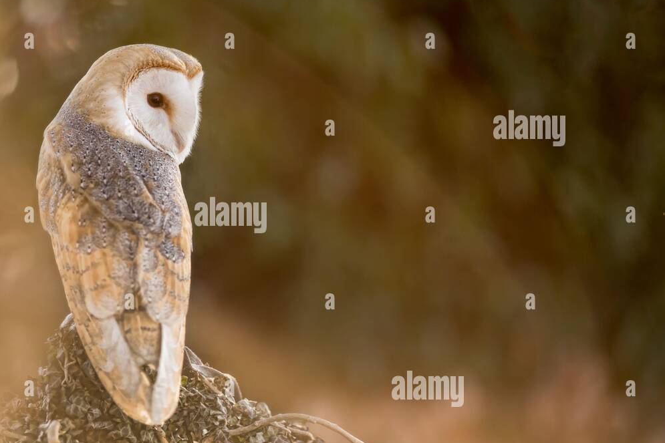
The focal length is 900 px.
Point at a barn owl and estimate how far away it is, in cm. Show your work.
Position in the image: (125, 219)
Edge pixels: (123, 47), (134, 417)
Apparent span = √((134 - 123)² + (417 - 47)²) = 370 px
True span ≈ 32.6 cm
Distance = focal length · true span / apparent span = 900 · 32.6 / 370 = 79.3 cm
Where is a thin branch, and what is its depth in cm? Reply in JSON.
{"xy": [315, 421], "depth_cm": 83.8}
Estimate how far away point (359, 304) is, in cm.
97.8
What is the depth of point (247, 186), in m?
0.949
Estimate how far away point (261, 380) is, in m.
0.953
